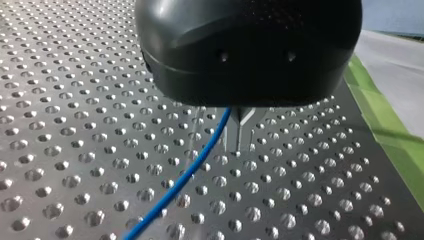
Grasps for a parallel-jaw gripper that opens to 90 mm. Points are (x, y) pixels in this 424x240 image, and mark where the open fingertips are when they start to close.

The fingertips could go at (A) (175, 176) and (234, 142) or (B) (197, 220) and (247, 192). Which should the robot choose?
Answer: A

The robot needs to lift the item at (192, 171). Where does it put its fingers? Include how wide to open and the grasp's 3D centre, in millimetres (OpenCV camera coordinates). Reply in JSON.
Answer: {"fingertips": [[125, 215], [238, 146]], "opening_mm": 89, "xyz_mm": [-13, 26, 174]}

